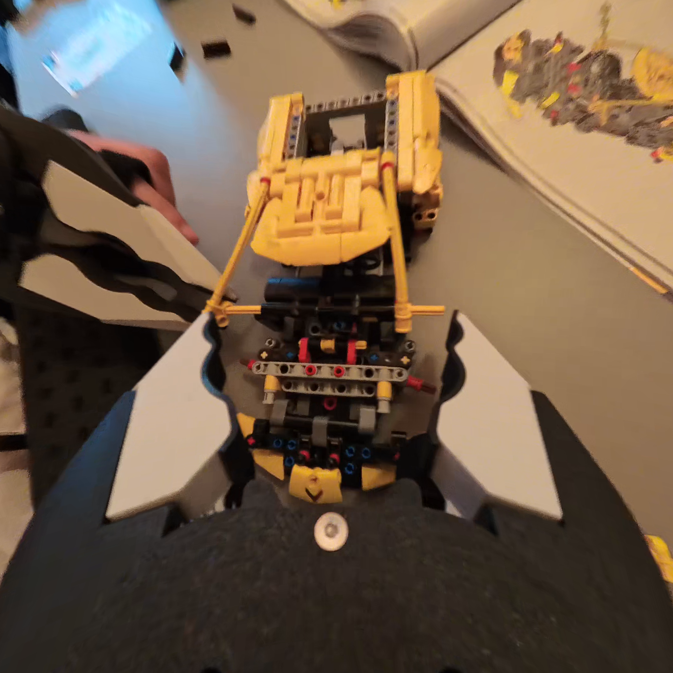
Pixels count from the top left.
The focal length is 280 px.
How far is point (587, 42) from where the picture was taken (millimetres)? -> 192 mm
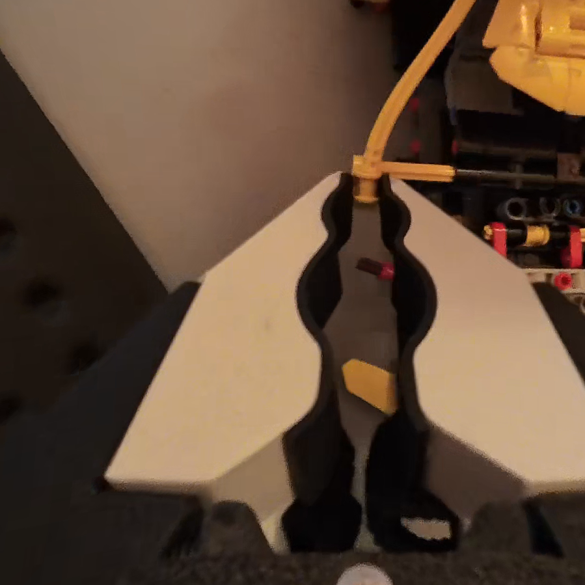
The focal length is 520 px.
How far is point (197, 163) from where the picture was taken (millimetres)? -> 182 mm
